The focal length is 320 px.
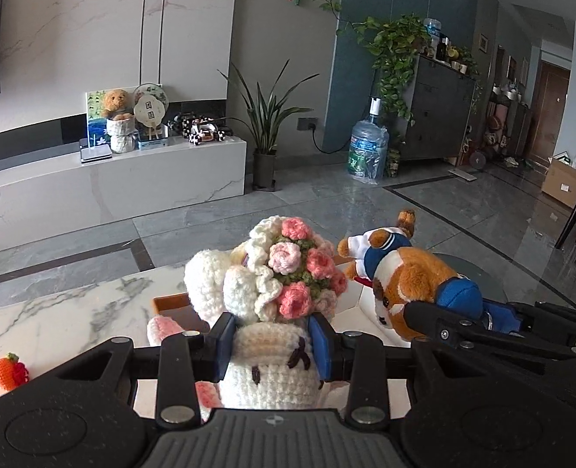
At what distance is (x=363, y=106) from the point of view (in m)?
2.36

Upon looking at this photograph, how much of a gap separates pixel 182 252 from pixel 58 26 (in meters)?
1.25

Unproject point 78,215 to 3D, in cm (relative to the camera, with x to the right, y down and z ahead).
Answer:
(-95.6, -9.1, 126.2)

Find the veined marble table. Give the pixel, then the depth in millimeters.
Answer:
(33, 322), 357 millimeters

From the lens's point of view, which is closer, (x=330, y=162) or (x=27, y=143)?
(x=27, y=143)

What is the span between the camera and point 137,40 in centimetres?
126.4

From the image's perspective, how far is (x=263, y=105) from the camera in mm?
1708

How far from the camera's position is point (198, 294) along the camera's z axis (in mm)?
149

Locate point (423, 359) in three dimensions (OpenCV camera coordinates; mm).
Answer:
(40, 36, 84)

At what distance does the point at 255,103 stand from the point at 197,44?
515 mm

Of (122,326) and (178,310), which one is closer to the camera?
(178,310)

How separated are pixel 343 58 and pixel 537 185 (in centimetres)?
321.4

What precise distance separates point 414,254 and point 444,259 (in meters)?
0.53

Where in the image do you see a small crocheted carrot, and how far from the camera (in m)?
[7, 370], 0.248 m

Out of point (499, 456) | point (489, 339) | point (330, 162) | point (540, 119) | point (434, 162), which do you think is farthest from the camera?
point (540, 119)

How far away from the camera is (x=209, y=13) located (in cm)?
139.6

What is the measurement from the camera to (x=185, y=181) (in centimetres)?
152.9

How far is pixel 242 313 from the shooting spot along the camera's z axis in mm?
137

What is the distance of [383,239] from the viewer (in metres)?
0.22
